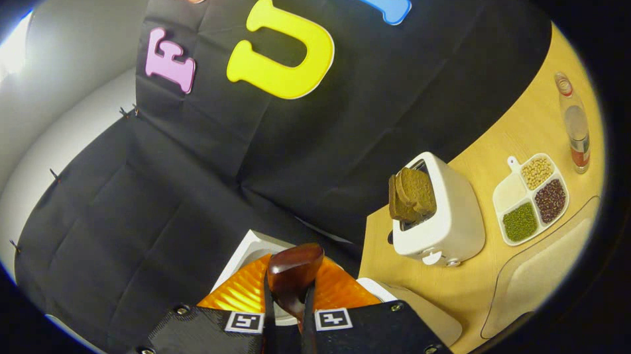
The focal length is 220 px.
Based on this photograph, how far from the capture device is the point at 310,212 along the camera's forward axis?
2.787 feet

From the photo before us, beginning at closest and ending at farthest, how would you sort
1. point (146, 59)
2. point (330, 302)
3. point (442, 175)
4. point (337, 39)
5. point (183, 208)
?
point (330, 302)
point (442, 175)
point (337, 39)
point (146, 59)
point (183, 208)

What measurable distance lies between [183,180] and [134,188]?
0.985 ft

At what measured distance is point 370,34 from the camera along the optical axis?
404 mm

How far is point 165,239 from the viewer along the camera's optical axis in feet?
2.56

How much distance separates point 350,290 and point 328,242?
887 millimetres

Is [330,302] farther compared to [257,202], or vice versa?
[257,202]

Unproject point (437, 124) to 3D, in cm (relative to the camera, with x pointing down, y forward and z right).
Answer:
(-16.3, 52.5, 35.6)

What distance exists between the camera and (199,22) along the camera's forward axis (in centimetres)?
44.5

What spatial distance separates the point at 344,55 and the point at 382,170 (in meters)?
0.43

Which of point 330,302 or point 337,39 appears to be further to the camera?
point 337,39

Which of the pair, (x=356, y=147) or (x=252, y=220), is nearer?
(x=356, y=147)

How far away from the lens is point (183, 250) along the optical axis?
81.1 centimetres

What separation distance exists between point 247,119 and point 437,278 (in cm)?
76.8

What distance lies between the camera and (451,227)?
0.900ft

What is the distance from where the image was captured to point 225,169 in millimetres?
827

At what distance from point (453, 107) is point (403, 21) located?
0.937 ft

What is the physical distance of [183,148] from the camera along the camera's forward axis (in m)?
0.82

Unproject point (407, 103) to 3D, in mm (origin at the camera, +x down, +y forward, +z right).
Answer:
(-219, 511, 258)

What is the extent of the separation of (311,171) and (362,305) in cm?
68.8

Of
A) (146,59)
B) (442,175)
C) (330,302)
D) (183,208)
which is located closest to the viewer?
(330,302)

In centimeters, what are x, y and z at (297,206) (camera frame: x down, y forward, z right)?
(13.6, 84.4, -7.1)

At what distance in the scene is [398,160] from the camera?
0.64 metres
